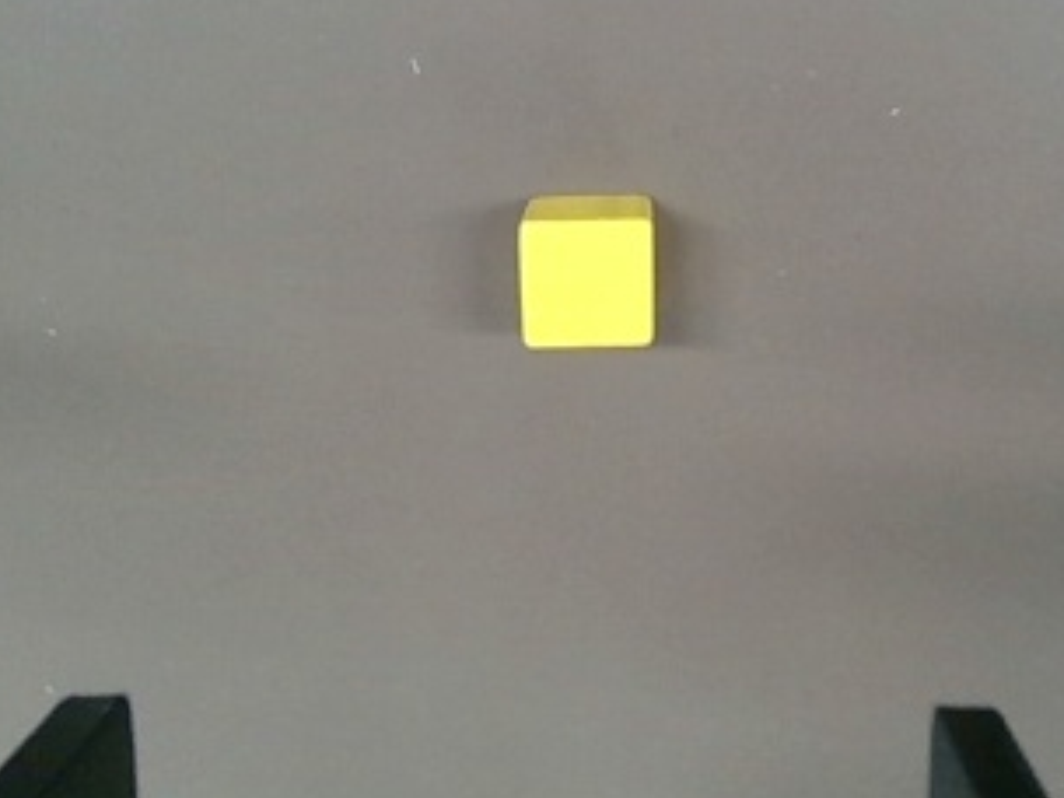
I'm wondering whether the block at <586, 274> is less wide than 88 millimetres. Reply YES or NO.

YES

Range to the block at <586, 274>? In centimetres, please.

Close to 50.8 centimetres.

